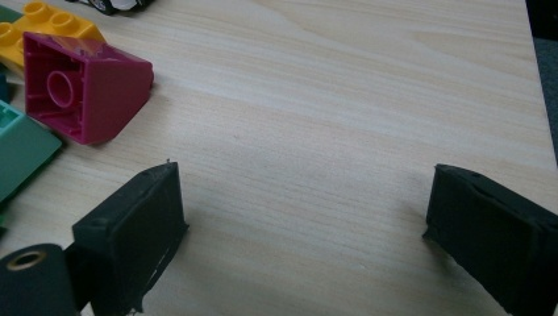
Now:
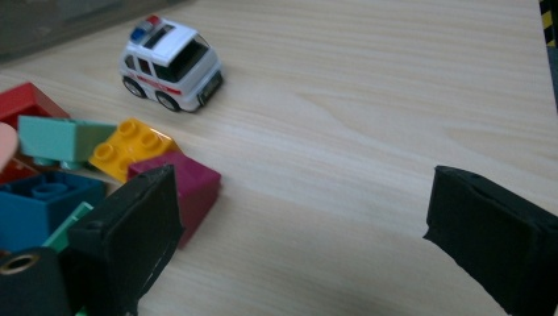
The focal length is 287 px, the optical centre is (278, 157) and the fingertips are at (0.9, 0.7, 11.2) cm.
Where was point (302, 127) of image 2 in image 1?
[254, 29]
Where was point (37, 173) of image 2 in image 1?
out of view
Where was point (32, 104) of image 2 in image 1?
out of view
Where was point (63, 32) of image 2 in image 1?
out of view
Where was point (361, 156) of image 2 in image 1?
[319, 56]
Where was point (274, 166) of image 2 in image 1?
[220, 66]
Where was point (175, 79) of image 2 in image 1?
out of view
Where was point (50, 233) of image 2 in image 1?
out of view
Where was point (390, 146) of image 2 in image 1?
[351, 48]
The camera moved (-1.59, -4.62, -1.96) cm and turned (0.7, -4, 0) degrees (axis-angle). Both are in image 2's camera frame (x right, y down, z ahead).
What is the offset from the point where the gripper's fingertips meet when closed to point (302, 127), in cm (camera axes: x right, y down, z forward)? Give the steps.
Match in image 1: (254, 29)
Lens distortion: small
With the camera's turn undone = (254, 29) rotated by (-0.7, 4, 0) degrees = (274, 34)
Disparity in y = 34 - 127 = -93 px
Pixels from centre = 34 - 157 = -123 px
Depth = (focal length * move down - pixels from centre * move ahead) / disparity = (287 * (-4.62) - (-123) * (-1.96)) / (-93) = (-1325.94 - 241.08) / (-93) = -1567.02 / (-93) = 16.8 cm
Right of the camera = (x - centre x) * depth / focal length = (302 - 278) * 16.8 / 287 = 1.4 cm
Down from the camera = (y - centre y) * depth / focal length = (127 - 157) * 16.8 / 287 = -1.8 cm
Offset = (right, down, depth) - fingertips = (1.4, -1.8, 16.8) - (0.9, 0.7, 11.2) = (0.5, -2.5, 5.6) cm
Is that point where the fingertips would close? no
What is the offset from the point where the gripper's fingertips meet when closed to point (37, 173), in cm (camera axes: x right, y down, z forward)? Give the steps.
Match in image 1: out of view, so can't triangulate
Depth by eye: about 14.6 cm
Right of the camera = (x - centre x) * depth / focal length = (37 - 278) * 14.6 / 287 = -12.3 cm
Down from the camera = (y - centre y) * depth / focal length = (173 - 157) * 14.6 / 287 = 0.8 cm
Offset = (right, down, depth) - fingertips = (-12.3, 0.8, 14.6) - (0.9, 0.7, 11.2) = (-13.2, 0.1, 3.4) cm
Is that point where the fingertips would close? no
